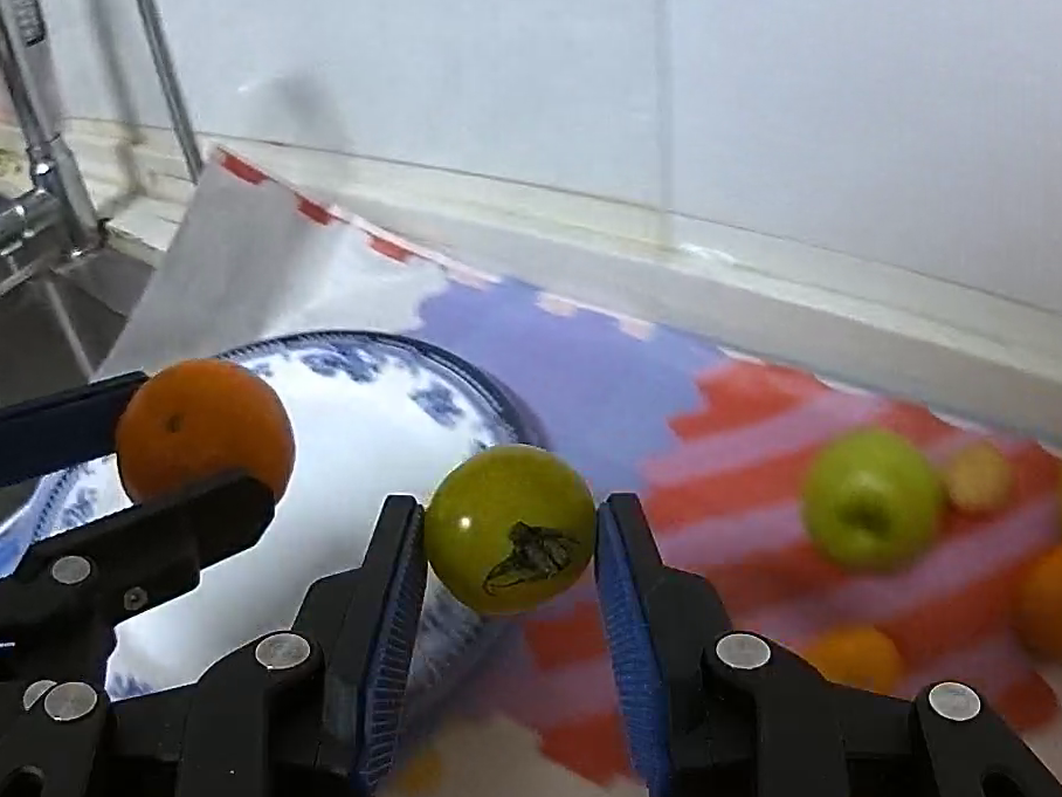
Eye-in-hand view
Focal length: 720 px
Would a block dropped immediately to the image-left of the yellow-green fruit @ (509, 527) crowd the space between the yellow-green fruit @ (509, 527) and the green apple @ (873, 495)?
No.
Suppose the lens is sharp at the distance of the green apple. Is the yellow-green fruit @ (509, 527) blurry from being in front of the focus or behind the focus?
In front of the focus.
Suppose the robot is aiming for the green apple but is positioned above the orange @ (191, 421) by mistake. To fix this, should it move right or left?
Right.
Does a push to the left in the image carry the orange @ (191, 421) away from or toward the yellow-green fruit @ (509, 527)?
Away from.
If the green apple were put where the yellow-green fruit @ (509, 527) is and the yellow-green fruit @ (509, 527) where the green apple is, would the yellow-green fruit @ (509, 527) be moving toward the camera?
No.
